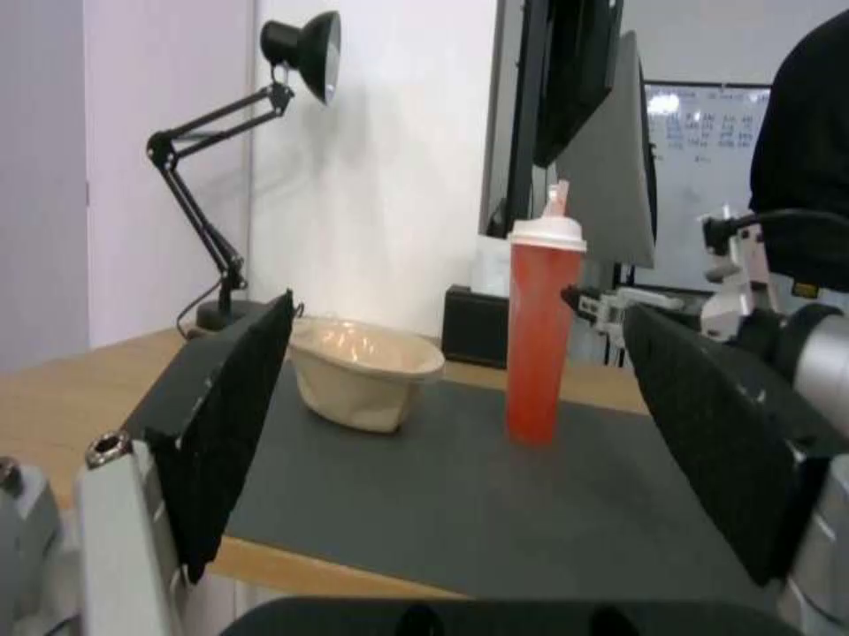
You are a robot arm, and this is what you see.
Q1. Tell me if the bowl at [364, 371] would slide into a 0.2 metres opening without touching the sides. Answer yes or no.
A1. yes

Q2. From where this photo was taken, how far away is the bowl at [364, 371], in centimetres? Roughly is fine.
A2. It's 43 centimetres away.

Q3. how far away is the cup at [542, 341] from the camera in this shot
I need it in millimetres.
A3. Somewhere near 466 millimetres.

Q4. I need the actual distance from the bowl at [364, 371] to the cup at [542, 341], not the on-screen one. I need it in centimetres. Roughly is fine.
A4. About 19 centimetres.

